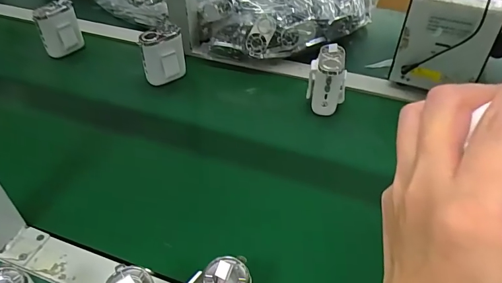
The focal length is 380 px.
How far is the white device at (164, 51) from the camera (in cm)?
62.3
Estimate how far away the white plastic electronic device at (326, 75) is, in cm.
57.6
